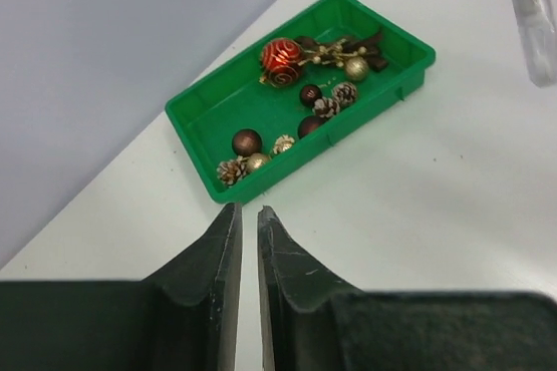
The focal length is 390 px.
Of the two objects, the tray @ (227,101) and the red ornament @ (281,56), the one with the shorter real length is the red ornament.
The tray @ (227,101), as compared with the gold ornament @ (356,68), is found further to the left in the image.
The displacement taking the red ornament @ (281,56) to the tray @ (227,101), expressed in the camera's left/right, up/down and forward/back, is 9.1 centimetres to the left, 6.0 centimetres down and 8.1 centimetres forward.
